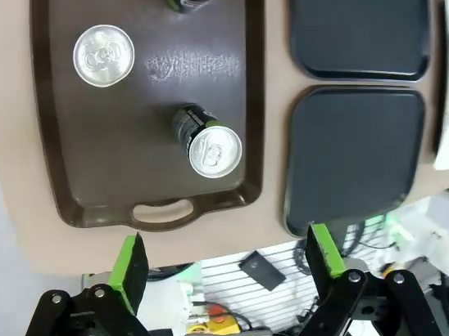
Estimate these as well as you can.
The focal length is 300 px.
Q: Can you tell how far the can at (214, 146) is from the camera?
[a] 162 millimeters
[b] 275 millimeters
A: [b]
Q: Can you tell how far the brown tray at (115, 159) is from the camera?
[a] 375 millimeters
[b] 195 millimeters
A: [a]
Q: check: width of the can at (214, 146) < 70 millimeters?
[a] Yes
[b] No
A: [a]
